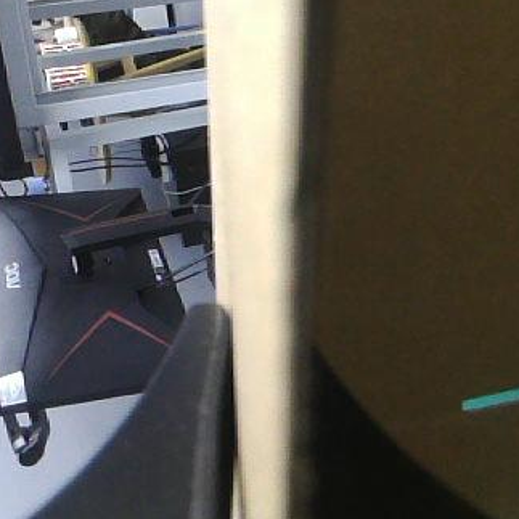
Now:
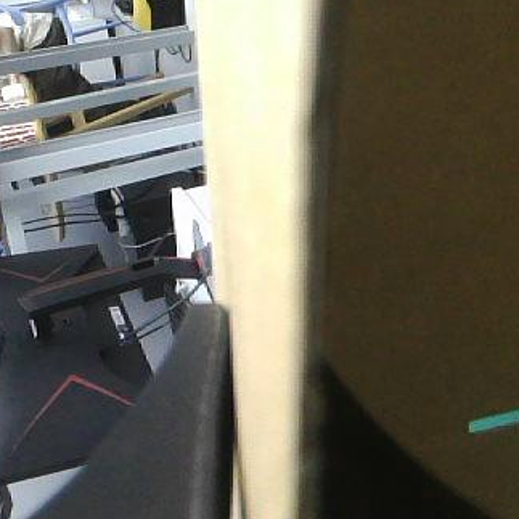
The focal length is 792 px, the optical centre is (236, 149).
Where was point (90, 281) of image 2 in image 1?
[131, 224]
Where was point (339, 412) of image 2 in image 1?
on the gripper
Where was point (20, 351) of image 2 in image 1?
[61, 285]
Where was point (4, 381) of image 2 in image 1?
[44, 312]
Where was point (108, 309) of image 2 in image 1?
[147, 251]
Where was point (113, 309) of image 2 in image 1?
[151, 251]
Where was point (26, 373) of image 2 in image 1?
[66, 306]
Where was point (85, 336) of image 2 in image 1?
[124, 276]
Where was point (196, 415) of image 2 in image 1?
on the gripper
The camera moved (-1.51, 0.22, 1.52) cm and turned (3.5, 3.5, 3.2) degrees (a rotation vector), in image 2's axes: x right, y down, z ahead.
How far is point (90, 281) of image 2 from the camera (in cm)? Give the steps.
Same point in image 1: (131, 224)
Lens distortion: small
Without the rotation = (131, 224) rotated by (-3.5, -3.5, -3.2) degrees = (86, 281)
Parallax in x = 86 - 90 = -4 px, too small to triangulate
Depth ≈ 206.6 cm
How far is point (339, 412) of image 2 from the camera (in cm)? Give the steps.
Same point in image 1: it moves with the camera, so can't triangulate
Depth ≈ 8.5 cm
